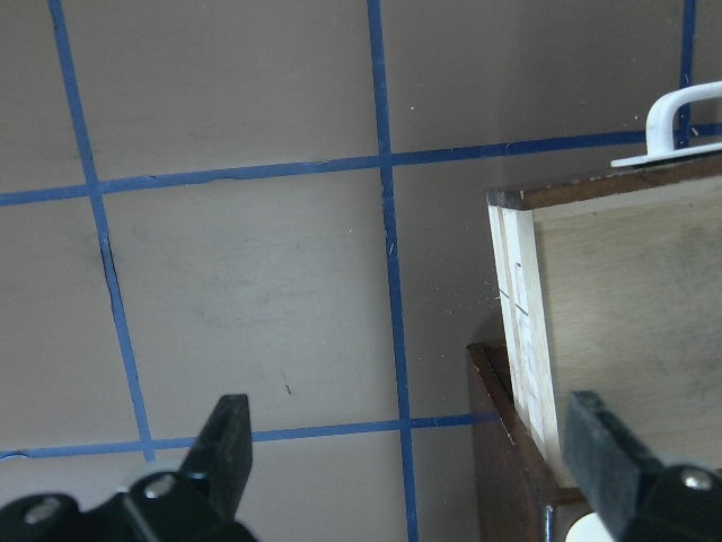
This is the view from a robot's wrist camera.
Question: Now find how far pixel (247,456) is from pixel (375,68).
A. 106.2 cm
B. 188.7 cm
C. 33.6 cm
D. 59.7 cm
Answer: C

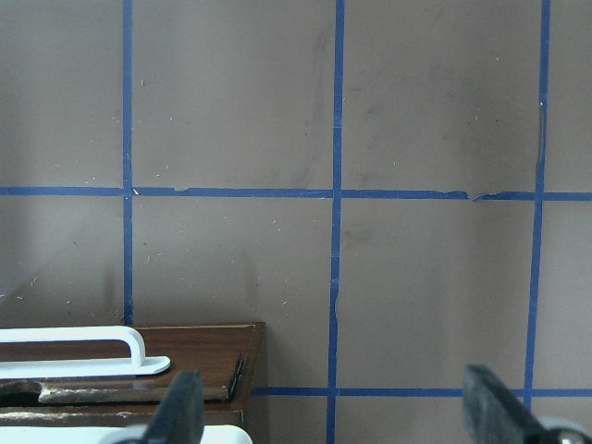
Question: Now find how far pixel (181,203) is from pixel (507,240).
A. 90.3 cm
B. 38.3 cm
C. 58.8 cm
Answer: B

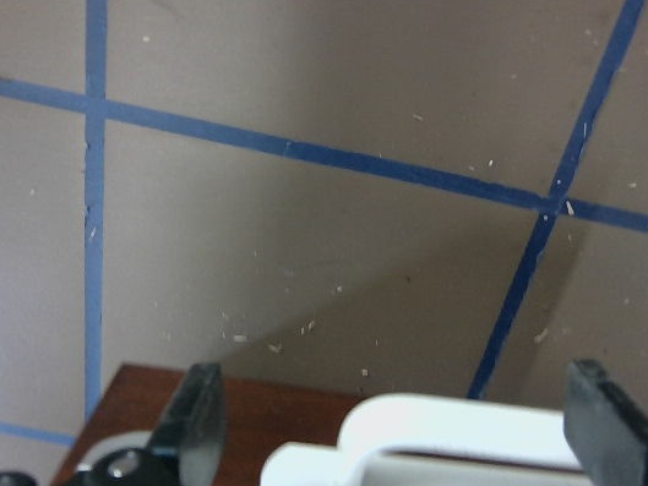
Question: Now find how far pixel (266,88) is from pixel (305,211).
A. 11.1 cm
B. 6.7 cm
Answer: B

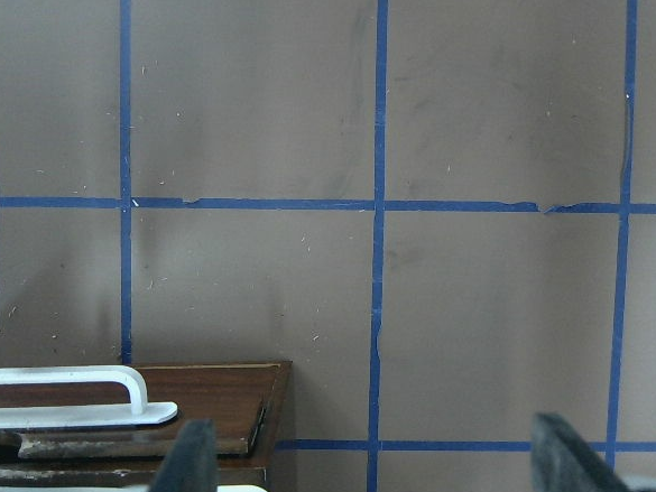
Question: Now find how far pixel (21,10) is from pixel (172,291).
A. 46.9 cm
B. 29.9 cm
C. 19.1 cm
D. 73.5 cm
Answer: B

